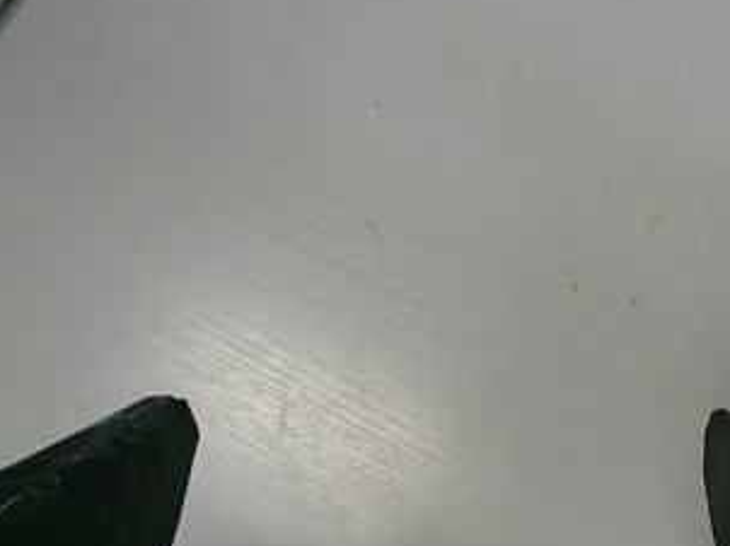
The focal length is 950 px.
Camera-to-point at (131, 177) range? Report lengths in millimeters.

403 millimetres

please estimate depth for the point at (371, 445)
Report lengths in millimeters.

380 millimetres

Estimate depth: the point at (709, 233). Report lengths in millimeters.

410 millimetres

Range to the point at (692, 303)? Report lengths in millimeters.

401 millimetres

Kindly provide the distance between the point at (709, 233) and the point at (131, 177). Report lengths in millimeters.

248 millimetres

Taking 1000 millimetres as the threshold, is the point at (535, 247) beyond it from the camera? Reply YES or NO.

NO

